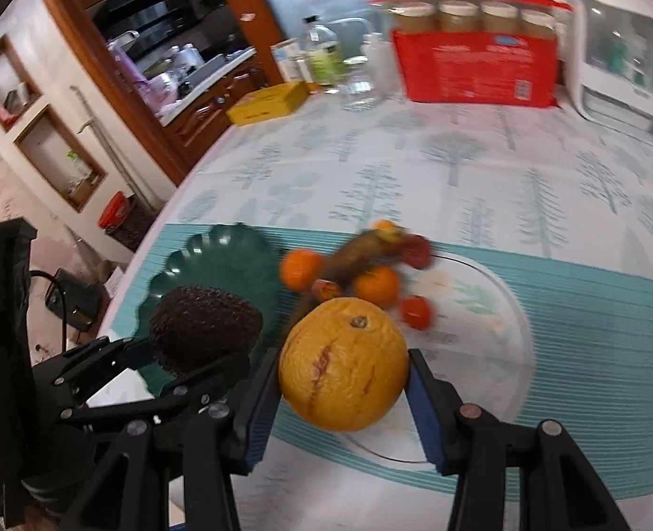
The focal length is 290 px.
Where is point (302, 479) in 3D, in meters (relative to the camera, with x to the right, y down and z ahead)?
(-0.023, 0.184, 0.199)

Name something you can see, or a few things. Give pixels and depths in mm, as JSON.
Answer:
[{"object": "big yellow-orange citrus", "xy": [343, 363], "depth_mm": 95}]

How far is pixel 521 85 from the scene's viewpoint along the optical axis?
0.331m

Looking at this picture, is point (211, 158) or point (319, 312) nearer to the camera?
point (319, 312)

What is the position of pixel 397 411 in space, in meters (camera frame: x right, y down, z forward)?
(0.057, 0.119, 0.209)

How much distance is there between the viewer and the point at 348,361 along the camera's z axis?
0.096 metres

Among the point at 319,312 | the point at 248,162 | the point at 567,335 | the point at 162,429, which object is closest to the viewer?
the point at 162,429

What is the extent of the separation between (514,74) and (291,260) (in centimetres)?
46.1

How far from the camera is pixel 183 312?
148mm

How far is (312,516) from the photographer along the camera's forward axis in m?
0.177

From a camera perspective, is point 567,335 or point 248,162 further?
point 248,162

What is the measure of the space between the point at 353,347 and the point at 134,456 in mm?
80

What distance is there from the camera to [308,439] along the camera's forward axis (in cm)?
21.9

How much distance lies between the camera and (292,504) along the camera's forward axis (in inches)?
7.37

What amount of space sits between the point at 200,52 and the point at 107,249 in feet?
4.407

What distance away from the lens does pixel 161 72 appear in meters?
1.174

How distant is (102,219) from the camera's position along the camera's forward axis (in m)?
1.100

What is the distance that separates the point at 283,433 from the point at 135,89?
1.388 metres
